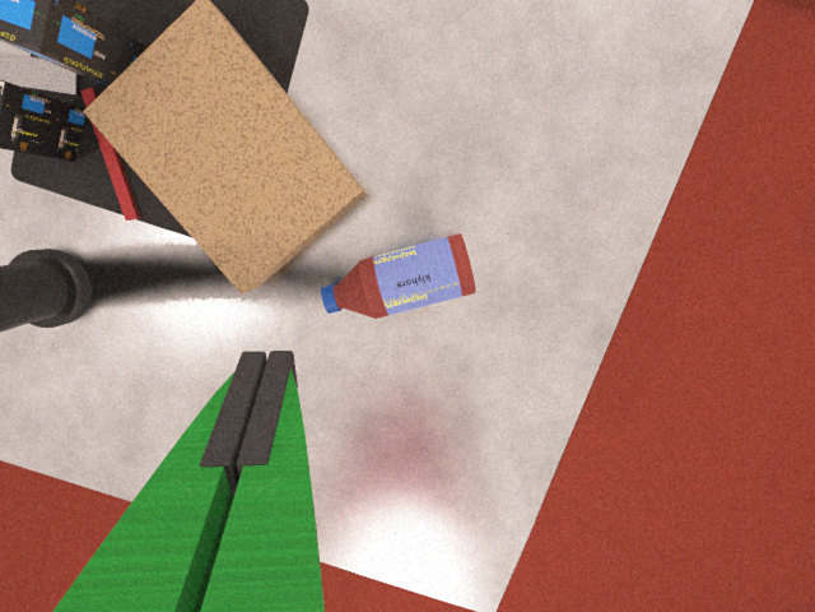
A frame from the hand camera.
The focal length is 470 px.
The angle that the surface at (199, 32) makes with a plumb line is 90°.
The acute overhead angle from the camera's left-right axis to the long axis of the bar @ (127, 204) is 76°.
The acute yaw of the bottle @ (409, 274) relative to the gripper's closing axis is 15°.
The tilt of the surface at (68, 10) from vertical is 0°.
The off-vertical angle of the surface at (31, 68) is 90°.
